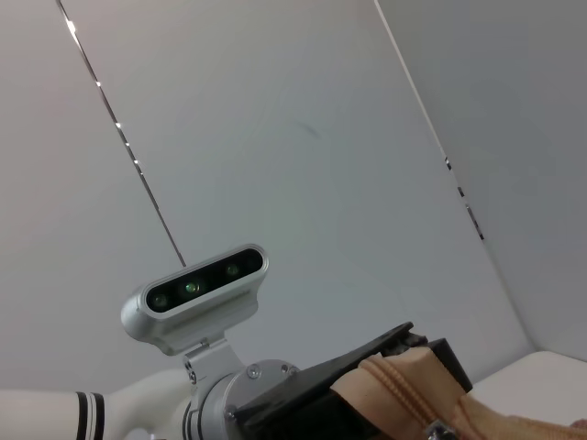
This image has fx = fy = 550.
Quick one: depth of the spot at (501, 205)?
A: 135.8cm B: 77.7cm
B
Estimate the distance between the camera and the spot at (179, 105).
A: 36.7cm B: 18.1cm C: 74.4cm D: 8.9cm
C
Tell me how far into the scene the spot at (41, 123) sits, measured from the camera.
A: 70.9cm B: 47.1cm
A
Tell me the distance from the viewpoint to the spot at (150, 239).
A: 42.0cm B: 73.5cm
B
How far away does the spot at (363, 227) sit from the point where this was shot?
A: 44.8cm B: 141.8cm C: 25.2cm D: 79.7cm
D
